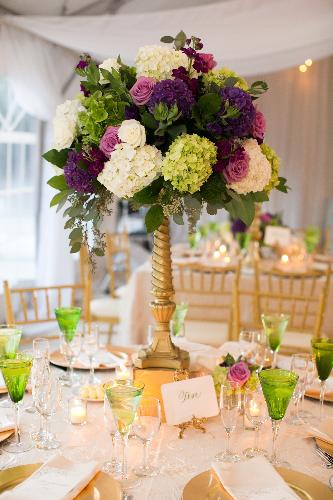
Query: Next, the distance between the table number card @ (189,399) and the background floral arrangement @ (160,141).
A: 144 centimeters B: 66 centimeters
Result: B
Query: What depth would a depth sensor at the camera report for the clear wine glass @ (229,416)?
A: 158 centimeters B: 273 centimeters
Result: A
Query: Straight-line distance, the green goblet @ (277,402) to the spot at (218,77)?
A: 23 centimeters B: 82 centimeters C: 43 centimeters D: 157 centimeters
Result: B
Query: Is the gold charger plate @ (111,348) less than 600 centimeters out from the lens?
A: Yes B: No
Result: A
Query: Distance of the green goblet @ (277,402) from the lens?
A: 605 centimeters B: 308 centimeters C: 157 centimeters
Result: C
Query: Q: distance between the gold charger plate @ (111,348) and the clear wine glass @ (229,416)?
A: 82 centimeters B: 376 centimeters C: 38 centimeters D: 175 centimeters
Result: A
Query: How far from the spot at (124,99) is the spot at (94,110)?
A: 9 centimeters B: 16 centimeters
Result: A
